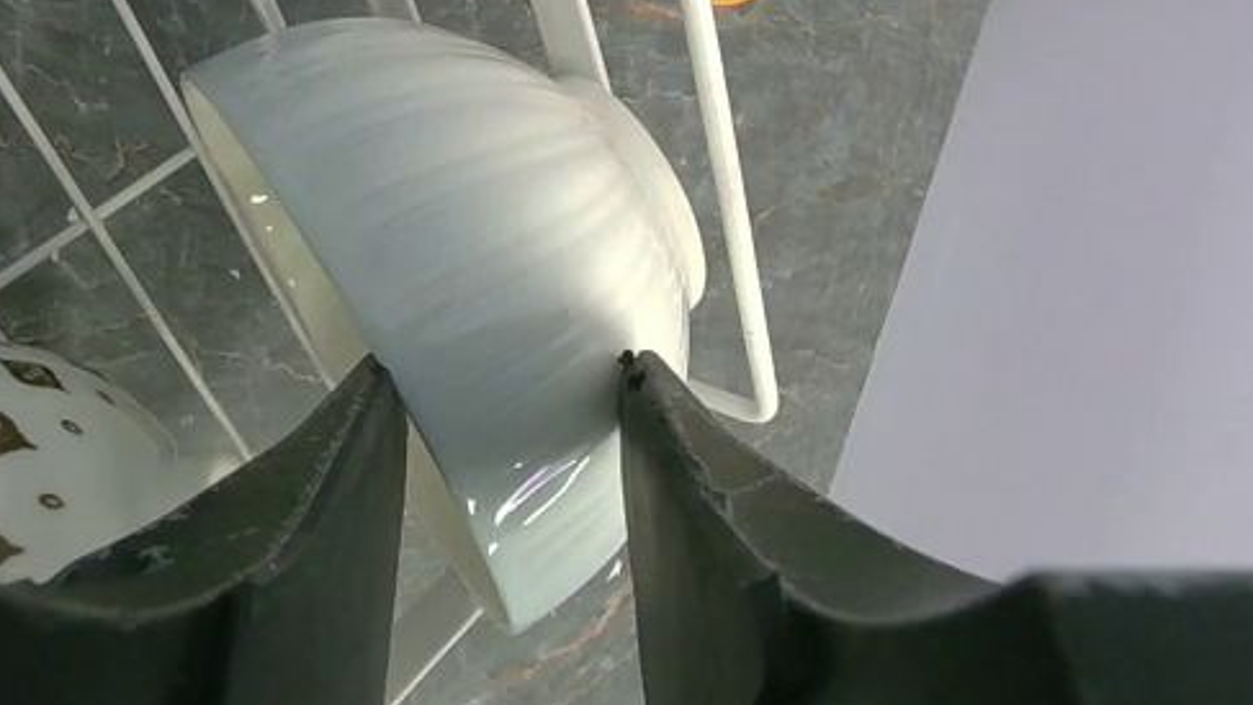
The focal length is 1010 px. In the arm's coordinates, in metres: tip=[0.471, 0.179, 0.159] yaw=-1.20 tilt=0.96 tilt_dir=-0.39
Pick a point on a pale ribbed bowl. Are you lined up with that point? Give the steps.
Pale ribbed bowl: at (466, 217)
Where the gripper would land if lowered vertically: (515, 384)
Error right in the picture ≈ -0.005 m
Error up in the picture ≈ 0.026 m
Picture right, in the arm's axes = (cos(yaw), sin(yaw)) = (cos(-1.20), sin(-1.20)) = (0.362, -0.932)
Picture up, in the arm's axes = (-sin(yaw), cos(yaw)) = (0.932, 0.362)
Move = error right × picture right + error up × picture up = -0.005 × (0.362, -0.932) + 0.026 × (0.932, 0.362) = (0.022, 0.014) m
New position = tip + move = (0.471, 0.179) + (0.022, 0.014) = (0.493, 0.193) m
Length of the move = √(0.022² + 0.014²) = 0.026 m
Lined up (within 0.02 m)? 0.026 ≥ 0.02, so no
